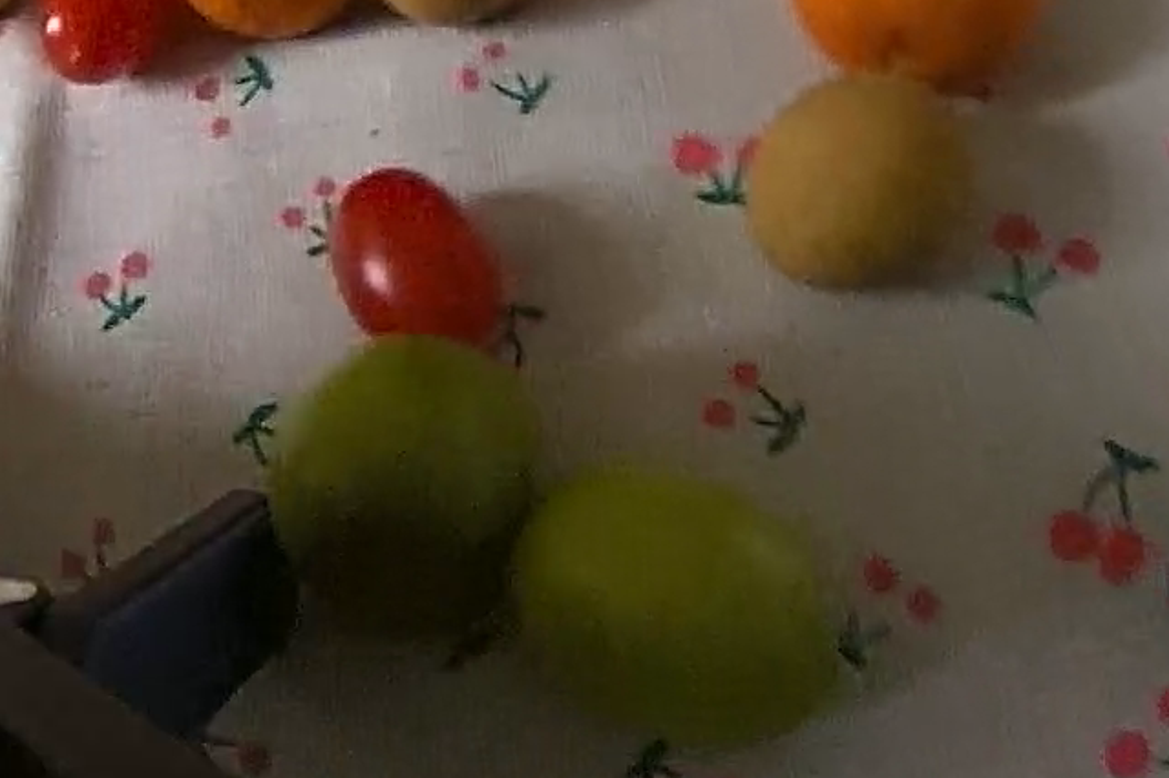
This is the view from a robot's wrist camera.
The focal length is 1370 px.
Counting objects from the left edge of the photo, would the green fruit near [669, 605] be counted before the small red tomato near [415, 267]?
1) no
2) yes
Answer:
1
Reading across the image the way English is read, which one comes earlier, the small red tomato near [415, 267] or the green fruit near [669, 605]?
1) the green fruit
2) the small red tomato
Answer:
2
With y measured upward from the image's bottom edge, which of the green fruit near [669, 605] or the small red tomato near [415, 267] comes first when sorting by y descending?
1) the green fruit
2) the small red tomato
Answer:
2
